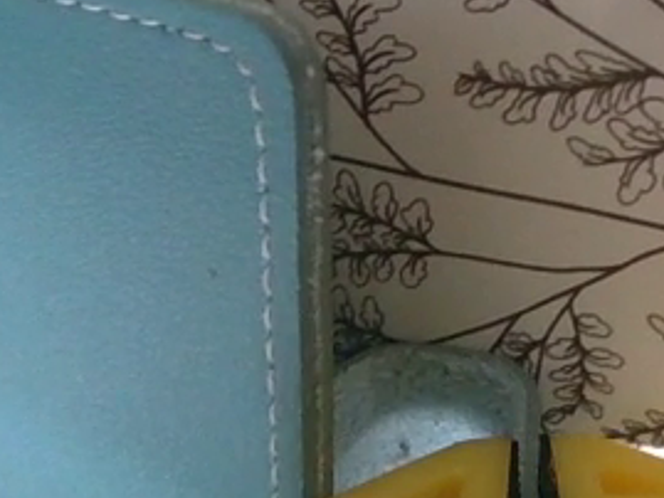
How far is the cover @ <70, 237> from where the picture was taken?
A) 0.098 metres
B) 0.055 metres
A)

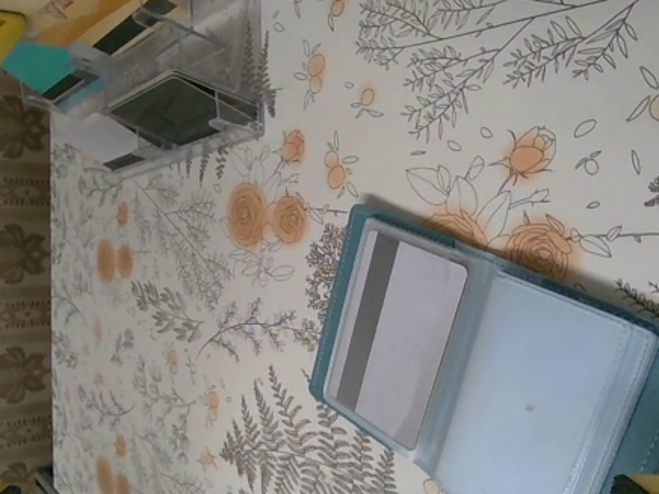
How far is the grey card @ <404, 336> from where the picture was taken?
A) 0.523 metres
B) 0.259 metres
B)

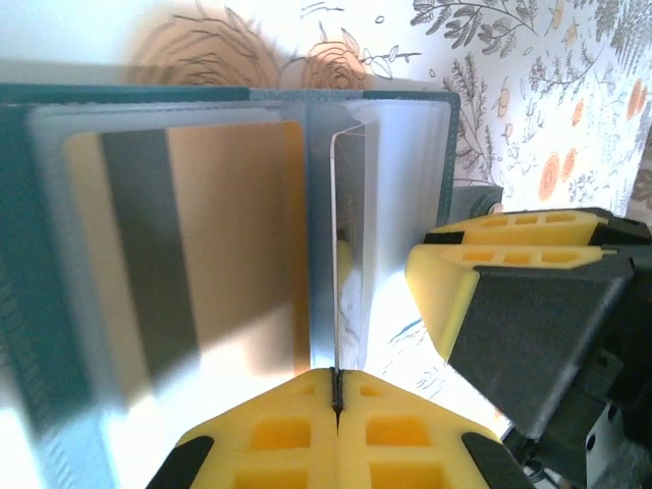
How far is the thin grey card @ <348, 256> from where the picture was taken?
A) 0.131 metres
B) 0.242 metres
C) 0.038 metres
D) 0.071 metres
A)

